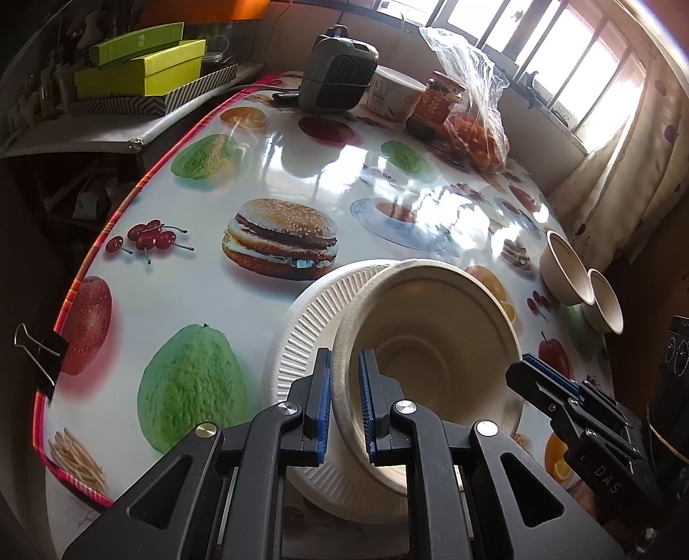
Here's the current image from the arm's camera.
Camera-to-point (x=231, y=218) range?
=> approx. 20.5cm
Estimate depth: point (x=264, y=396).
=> approx. 12.9cm
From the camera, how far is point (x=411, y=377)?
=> approx. 16.2cm
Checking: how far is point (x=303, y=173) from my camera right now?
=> approx. 25.9cm
